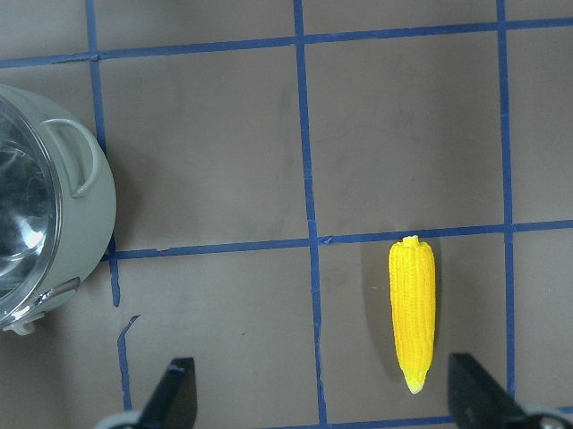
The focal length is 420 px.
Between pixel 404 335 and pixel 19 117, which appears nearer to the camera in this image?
pixel 19 117

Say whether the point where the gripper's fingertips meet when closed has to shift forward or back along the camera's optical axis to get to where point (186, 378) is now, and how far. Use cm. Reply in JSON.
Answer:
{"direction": "back", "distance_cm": 2.7}

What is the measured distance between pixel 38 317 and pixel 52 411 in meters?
0.135

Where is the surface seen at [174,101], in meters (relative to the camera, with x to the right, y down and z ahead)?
(-0.133, -0.134, 0.488)

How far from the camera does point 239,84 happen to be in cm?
48.6

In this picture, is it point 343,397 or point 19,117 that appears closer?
point 19,117

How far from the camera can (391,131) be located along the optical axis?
0.491 meters

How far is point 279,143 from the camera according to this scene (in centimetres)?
49.2

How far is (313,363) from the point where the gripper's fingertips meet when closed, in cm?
37.6

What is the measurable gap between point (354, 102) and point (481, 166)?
17.0cm

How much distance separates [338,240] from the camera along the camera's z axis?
50.2 centimetres

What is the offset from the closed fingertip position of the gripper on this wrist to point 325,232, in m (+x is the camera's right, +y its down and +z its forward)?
(0.033, -0.037, 0.341)

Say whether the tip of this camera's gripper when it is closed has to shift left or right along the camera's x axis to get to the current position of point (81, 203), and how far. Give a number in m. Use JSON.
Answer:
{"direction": "left", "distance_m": 0.208}

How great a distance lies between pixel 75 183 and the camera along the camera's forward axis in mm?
380

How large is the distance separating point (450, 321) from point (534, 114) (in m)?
0.266

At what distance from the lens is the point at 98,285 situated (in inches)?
19.96

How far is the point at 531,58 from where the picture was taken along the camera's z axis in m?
0.482

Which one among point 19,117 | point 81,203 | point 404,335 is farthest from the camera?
point 404,335

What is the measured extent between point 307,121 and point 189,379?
39.3 centimetres

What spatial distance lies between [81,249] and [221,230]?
15.4 centimetres

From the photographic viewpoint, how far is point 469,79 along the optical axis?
19.09 inches

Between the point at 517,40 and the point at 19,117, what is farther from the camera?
the point at 517,40

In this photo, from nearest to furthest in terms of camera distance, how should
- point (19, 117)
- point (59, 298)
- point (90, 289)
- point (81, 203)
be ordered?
point (19, 117)
point (81, 203)
point (59, 298)
point (90, 289)

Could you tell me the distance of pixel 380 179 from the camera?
49.6 centimetres

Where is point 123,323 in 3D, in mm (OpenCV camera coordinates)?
(-203, 132, 511)

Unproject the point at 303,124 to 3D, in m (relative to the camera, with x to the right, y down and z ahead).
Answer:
(0.018, -0.108, 0.490)

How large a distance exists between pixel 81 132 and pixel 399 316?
388 mm
